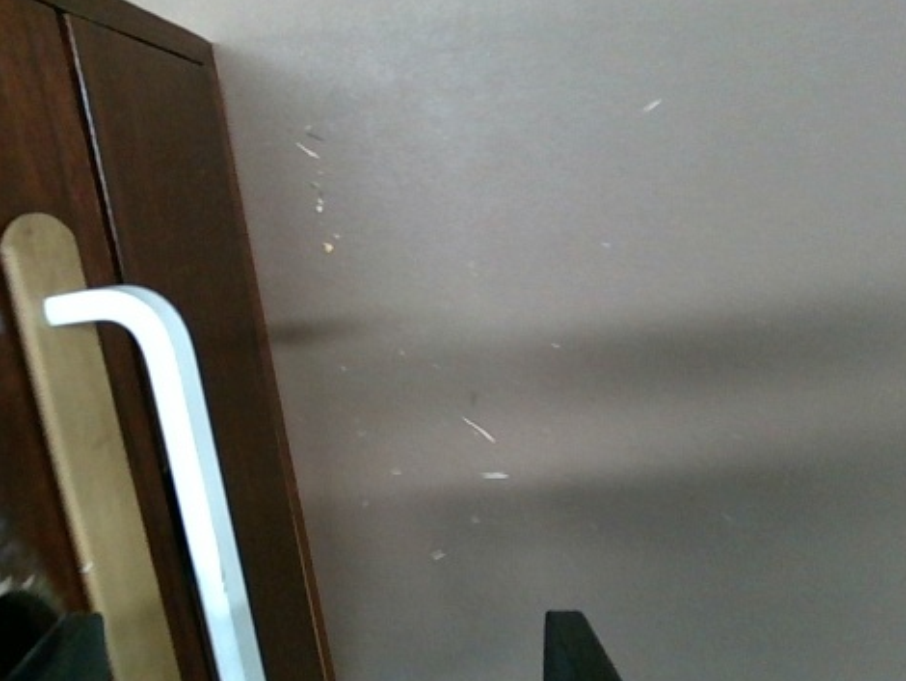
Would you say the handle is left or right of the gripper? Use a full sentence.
Relative to my fingers, the handle is on my left.

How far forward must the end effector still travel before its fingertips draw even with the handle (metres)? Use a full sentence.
For the fingertips to be even with the handle, the arm must advance 0.023 metres.

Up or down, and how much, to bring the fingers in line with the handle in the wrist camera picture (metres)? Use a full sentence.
The TCP, moving up or down in the tool frame to center on the handle, needs to go 0.072 metres up.

